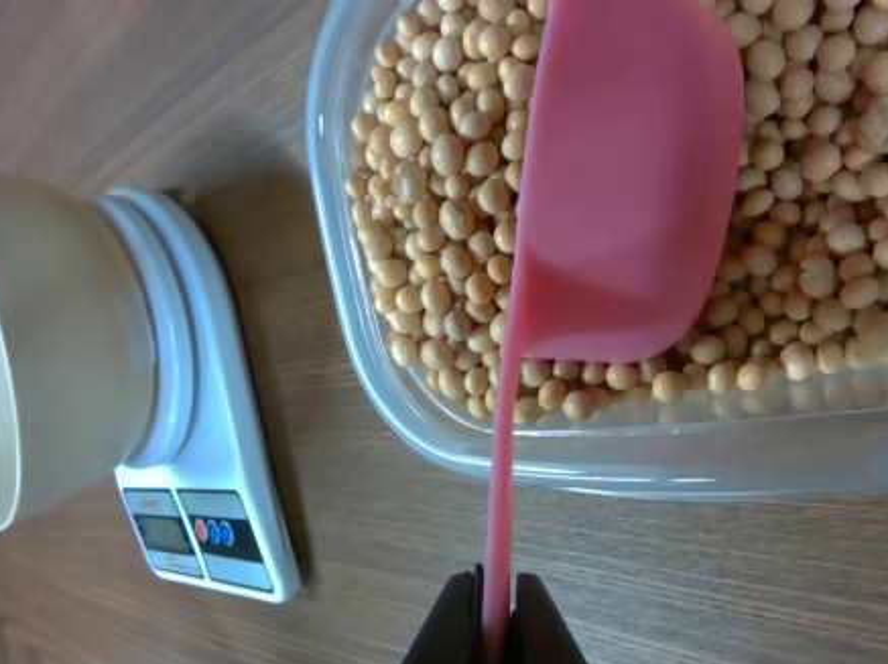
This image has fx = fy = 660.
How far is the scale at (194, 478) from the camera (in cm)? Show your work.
True size ≈ 21.5 cm
Opposite edges: (125, 189), (223, 591)
Apparent size = √((223 - 125)² + (591 - 189)²) = 414 px
Depth = focal length · true size / apparent size = 660 · 21.5 / 414 = 34.3 cm
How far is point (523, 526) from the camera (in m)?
0.23
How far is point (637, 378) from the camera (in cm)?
12.9
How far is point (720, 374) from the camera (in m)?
0.12
